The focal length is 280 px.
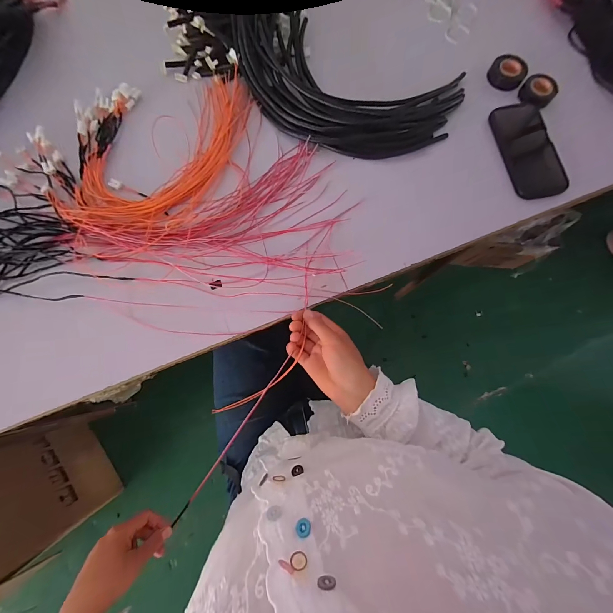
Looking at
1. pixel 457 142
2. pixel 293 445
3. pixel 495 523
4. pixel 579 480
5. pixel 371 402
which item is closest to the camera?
pixel 495 523

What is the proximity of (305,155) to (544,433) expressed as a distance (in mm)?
1951

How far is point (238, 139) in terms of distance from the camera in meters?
0.469

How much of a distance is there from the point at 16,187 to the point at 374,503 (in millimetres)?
666

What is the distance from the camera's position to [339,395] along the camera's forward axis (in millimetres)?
347

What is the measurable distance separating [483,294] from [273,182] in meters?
1.487

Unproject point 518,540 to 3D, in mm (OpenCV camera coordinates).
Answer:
(138, 152, 180)

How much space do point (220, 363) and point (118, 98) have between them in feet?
1.630

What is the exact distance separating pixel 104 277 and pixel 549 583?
0.541 m

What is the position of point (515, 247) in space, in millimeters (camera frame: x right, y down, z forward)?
(832, -236, 1104)

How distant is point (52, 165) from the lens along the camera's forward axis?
448 mm

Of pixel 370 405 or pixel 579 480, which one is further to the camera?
pixel 579 480

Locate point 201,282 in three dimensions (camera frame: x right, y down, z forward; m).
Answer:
(-0.157, -0.036, 0.416)

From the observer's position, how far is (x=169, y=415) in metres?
1.239

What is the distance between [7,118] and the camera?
0.470m

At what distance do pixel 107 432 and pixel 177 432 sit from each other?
0.271 metres

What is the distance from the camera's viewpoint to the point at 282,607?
172mm

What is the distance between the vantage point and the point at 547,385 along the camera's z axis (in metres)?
1.446

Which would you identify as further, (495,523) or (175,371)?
(175,371)

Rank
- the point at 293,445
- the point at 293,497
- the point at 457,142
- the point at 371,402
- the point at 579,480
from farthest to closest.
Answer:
1. the point at 579,480
2. the point at 457,142
3. the point at 293,445
4. the point at 371,402
5. the point at 293,497

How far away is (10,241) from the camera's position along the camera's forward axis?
42.4 cm

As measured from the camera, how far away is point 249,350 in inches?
21.09

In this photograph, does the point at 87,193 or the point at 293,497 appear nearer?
the point at 293,497
